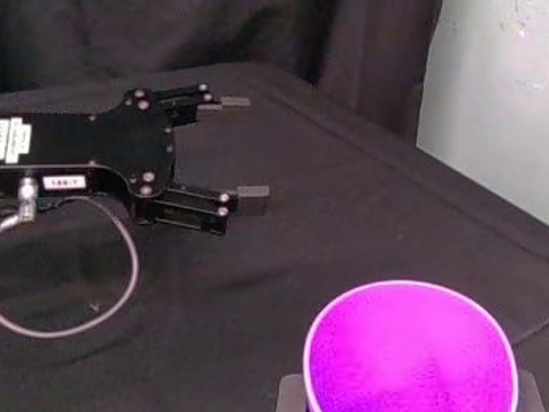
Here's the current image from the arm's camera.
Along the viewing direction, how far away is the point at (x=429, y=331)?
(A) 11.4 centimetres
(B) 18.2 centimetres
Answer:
(B)
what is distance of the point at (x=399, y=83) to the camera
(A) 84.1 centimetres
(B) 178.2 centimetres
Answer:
(A)
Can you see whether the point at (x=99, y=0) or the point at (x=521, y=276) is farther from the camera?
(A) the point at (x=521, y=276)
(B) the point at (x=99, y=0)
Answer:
(B)
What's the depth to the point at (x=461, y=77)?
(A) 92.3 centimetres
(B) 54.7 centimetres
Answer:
(A)
